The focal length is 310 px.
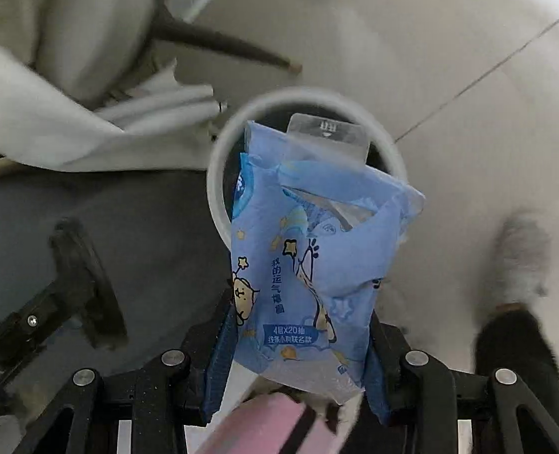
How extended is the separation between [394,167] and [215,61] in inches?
20.26

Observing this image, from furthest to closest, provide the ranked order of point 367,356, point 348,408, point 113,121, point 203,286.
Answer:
point 348,408
point 203,286
point 113,121
point 367,356

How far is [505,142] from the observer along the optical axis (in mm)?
399

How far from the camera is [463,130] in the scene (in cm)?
43.0

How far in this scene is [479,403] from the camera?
0.196 ft

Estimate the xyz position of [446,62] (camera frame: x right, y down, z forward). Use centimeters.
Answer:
(27.4, -27.3, 40.4)

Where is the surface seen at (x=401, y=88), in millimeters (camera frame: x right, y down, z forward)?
(205, -234, 457)

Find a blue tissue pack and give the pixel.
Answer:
(311, 276)

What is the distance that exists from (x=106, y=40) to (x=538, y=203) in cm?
64.6

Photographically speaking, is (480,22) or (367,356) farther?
(480,22)

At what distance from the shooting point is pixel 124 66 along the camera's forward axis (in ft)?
0.851

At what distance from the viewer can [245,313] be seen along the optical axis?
3.98 inches

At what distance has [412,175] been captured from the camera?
0.498 m

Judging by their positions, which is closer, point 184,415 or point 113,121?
point 184,415

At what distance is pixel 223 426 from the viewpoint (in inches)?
25.76

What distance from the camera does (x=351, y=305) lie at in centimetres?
9.0

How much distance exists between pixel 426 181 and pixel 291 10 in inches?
16.29

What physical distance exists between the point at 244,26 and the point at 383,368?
2.175 feet
